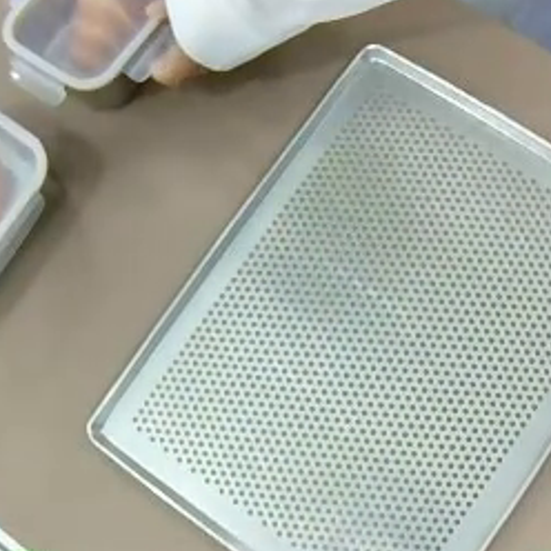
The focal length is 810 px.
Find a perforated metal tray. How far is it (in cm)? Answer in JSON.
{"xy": [352, 392], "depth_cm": 61.7}
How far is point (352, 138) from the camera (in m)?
0.651
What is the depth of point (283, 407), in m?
0.622
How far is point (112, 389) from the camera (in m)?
0.644
